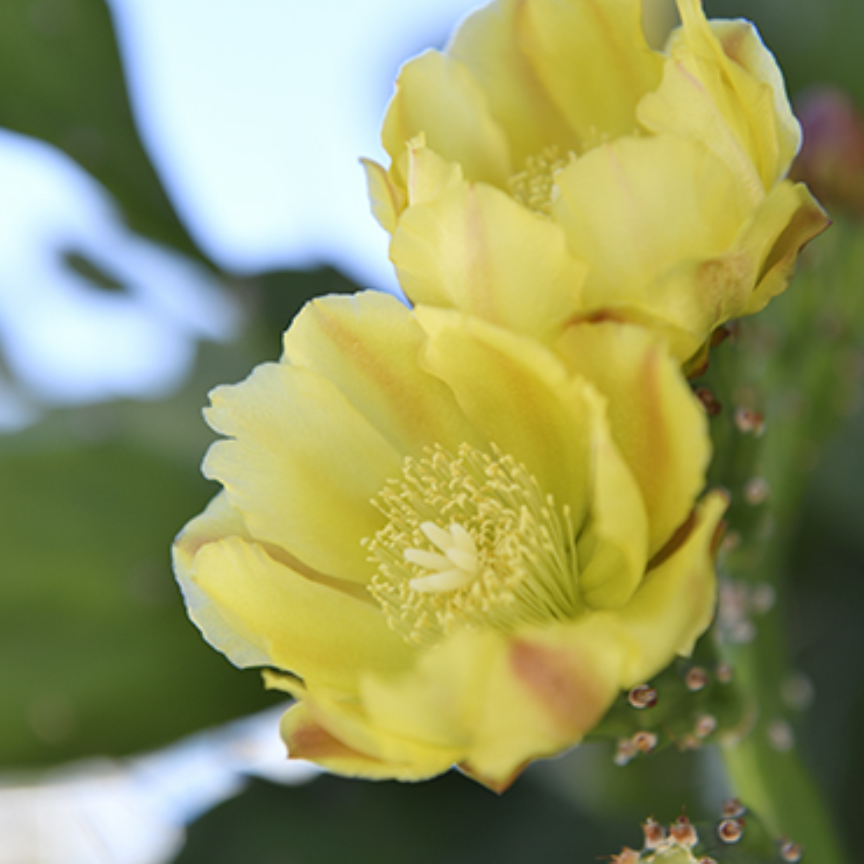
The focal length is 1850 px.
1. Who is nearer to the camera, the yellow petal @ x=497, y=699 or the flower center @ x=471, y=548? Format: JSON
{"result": "yellow petal"}
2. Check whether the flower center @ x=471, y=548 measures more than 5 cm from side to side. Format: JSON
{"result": false}
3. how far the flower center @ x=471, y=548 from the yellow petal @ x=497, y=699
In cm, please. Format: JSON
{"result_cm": 4.1}
